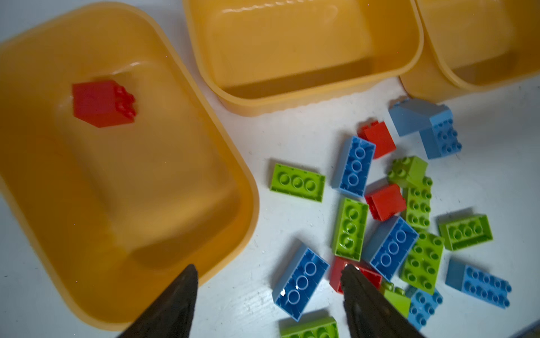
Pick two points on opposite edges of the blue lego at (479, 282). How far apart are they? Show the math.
Actual span ~ 3.1 cm
Edge pixels: (474, 296), (484, 271)
Span in the image = sqrt((484 - 474)**2 + (296 - 271)**2) = 27 px
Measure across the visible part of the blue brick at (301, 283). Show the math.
Actual span ~ 3.7 cm
Edge pixels: (283, 273), (314, 290)
Span in the image = sqrt((314 - 283)**2 + (290 - 273)**2) = 35 px
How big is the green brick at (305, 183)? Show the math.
Actual span ~ 6.5 cm
Edge pixels: (272, 176), (323, 188)
Span in the image = sqrt((323 - 272)**2 + (188 - 176)**2) = 52 px
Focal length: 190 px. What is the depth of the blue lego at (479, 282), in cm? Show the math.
Depth = focal length * actual span / span in the image = 190 * 3.1 / 27 = 21.8 cm
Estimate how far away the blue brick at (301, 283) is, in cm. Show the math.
Depth = focal length * actual span / span in the image = 190 * 3.7 / 35 = 20.1 cm
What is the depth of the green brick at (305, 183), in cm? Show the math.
Depth = focal length * actual span / span in the image = 190 * 6.5 / 52 = 23.8 cm
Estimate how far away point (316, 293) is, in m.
0.23
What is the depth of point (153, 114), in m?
0.22
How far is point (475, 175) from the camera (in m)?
0.27
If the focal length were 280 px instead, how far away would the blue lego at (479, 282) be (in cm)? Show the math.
Depth = focal length * actual span / span in the image = 280 * 3.1 / 27 = 32.1 cm
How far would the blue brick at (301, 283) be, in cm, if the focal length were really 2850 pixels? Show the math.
Depth = focal length * actual span / span in the image = 2850 * 3.7 / 35 = 301.3 cm
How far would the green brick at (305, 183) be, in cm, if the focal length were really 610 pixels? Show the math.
Depth = focal length * actual span / span in the image = 610 * 6.5 / 52 = 76.2 cm
